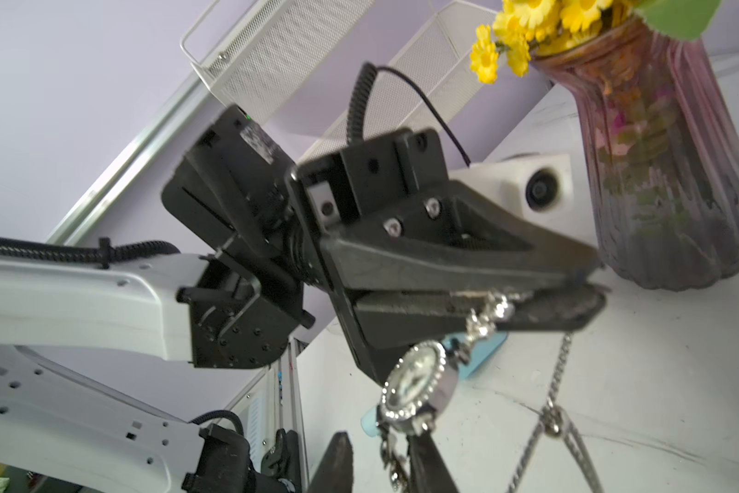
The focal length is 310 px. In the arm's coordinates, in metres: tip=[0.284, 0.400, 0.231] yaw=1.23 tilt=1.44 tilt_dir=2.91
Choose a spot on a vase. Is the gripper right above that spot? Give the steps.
Vase: at (679, 212)
Where the gripper would land: below the image
Error right in the image ≈ 0.163 m
Error up in the image ≈ 0.150 m
Image right, in the arm's axes = (cos(yaw), sin(yaw)) = (cos(1.23), sin(1.23)) = (0.334, 0.942)
Image up, in the arm's axes = (-sin(yaw), cos(yaw)) = (-0.942, 0.334)
Move = error right × image right + error up × image up = 0.163 × (0.334, 0.942) + 0.150 × (-0.942, 0.334) = (-0.087, 0.204) m
Goal = tip + move = (0.284, 0.400) + (-0.087, 0.204) = (0.197, 0.604) m
Length of the move = √((-0.087)² + 0.204²) = 0.222 m
Lined up (within 0.02 m)? 0.222 ≥ 0.02, so no
